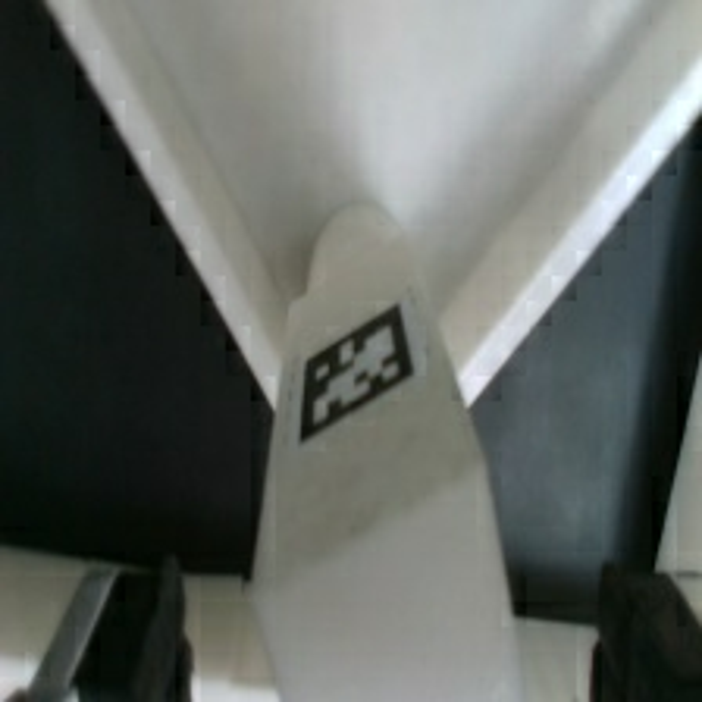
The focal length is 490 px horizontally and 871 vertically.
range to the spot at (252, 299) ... 14 centimeters
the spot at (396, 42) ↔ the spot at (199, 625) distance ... 12 centimeters
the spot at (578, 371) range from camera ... 17 centimeters
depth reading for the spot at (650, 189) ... 16 centimeters
